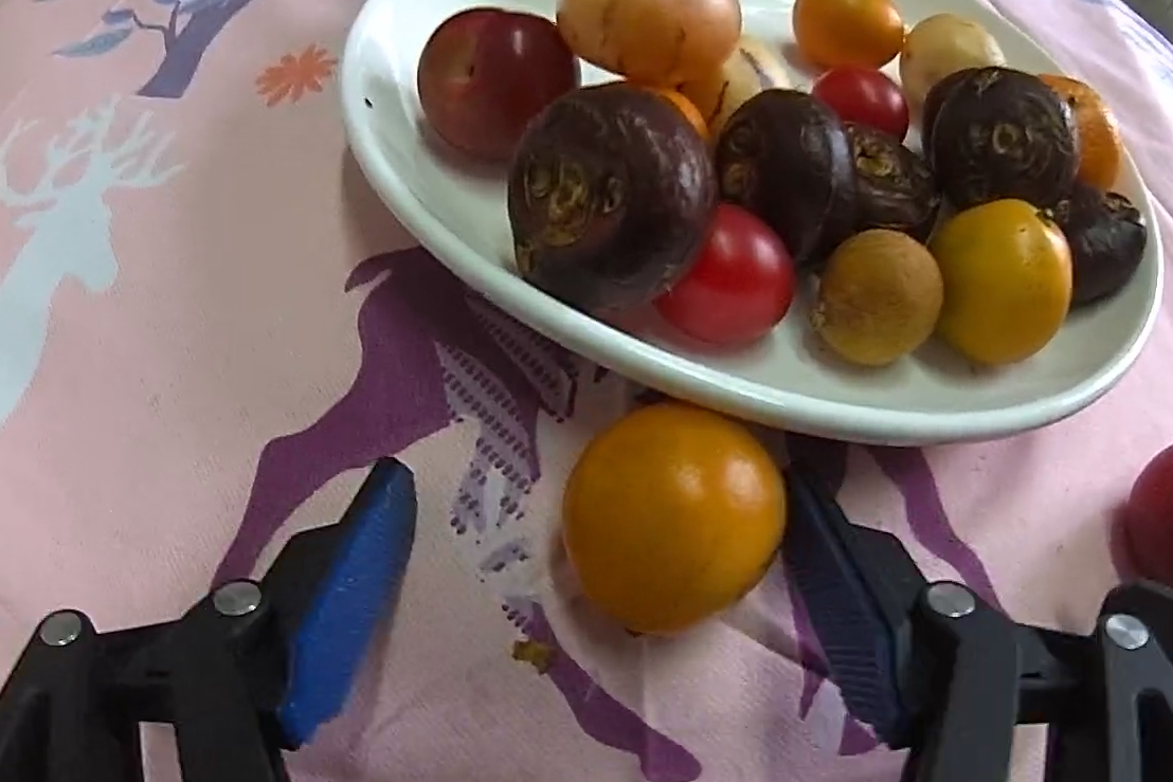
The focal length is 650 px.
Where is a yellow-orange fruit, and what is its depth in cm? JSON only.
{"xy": [674, 516], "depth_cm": 9.1}
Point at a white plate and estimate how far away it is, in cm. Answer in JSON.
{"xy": [817, 405], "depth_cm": 9.7}
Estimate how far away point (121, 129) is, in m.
0.18
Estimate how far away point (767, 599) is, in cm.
11.2
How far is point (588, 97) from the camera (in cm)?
10.7
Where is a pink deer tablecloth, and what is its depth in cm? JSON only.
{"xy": [76, 352], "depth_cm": 12.9}
